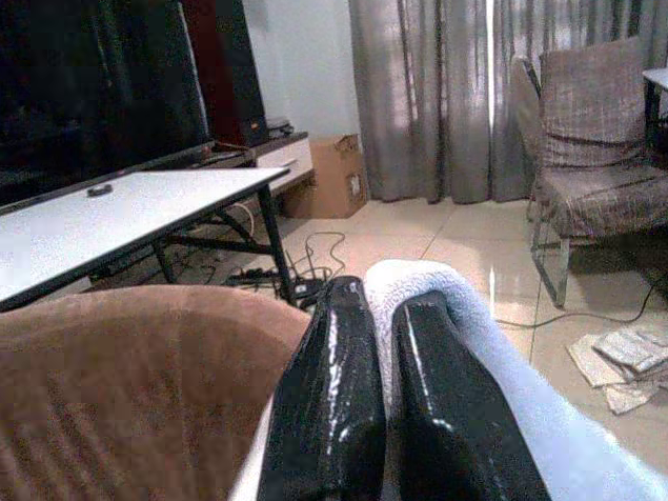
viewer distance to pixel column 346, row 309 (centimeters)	7.7
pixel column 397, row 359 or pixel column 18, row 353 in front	pixel column 397, row 359
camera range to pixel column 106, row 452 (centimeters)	51.5
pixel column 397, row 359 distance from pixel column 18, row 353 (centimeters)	60.5
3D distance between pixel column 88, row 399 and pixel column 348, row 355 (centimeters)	56.7
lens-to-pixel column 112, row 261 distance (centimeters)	78.2
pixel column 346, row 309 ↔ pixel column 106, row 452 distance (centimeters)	56.6
